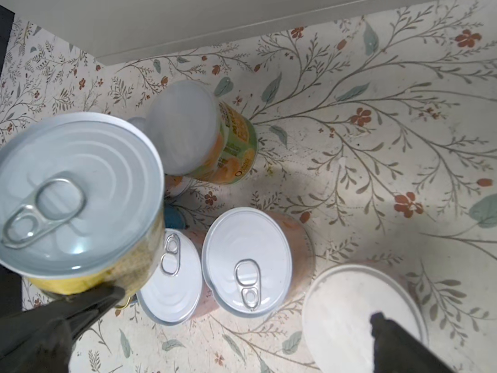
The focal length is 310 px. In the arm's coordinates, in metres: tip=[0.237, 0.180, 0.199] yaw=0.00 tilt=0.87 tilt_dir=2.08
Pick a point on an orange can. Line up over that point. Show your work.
Orange can: at (247, 261)
Where the gripper would land: (314, 292)
Gap right in the image ≈ -0.051 m
Gap up in the image ≈ 0.016 m
Image right, in the arm's axes = (cos(yaw), sin(yaw)) = (cos(0.00), sin(0.00)) = (1.000, 0.000)
Image up, in the arm's axes = (-sin(yaw), cos(yaw)) = (0.000, 1.000)
Move = gap right · image right + gap up · image up = -0.051 · (1.000, 0.000) + 0.016 · (0.000, 1.000) = (-0.051, 0.016) m
Goal = tip + move = (0.237, 0.180) + (-0.051, 0.016) = (0.186, 0.196) m
Length of the move = √((-0.051)² + 0.016²) = 0.053 m
Lined up before the move (within 0.02 m)? 0.053 ≥ 0.02, so no
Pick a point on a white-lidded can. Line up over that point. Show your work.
White-lidded can: at (357, 322)
Where the gripper would land: (314, 292)
Gap right in the image ≈ 0.023 m
Gap up in the image ≈ -0.014 m
Image right, in the arm's axes = (cos(yaw), sin(yaw)) = (cos(0.00), sin(0.00)) = (1.000, 0.000)
Image up, in the arm's axes = (-sin(yaw), cos(yaw)) = (0.000, 1.000)
Move = gap right · image right + gap up · image up = 0.023 · (1.000, 0.000) + (-0.014) · (0.000, 1.000) = (0.023, -0.014) m
Goal = tip + move = (0.237, 0.180) + (0.023, -0.014) = (0.260, 0.166) m
Length of the move = √(0.023² + (-0.014)²) = 0.027 m
Lined up before the move (within 0.02 m)? 0.027 ≥ 0.02, so no
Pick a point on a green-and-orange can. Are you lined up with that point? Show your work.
Green-and-orange can: at (204, 137)
Where the gripper would land: (314, 292)
Gap right in the image ≈ -0.072 m
Gap up in the image ≈ 0.103 m
Image right, in the arm's axes = (cos(yaw), sin(yaw)) = (cos(0.00), sin(0.00)) = (1.000, 0.000)
Image up, in the arm's axes = (-sin(yaw), cos(yaw)) = (0.000, 1.000)
Move = gap right · image right + gap up · image up = -0.072 · (1.000, 0.000) + 0.103 · (0.000, 1.000) = (-0.072, 0.103) m
Goal = tip + move = (0.237, 0.180) + (-0.072, 0.103) = (0.165, 0.283) m
Length of the move = √((-0.072)² + 0.103²) = 0.126 m
Lined up (within 0.02 m)? 0.126 ≥ 0.02, so no
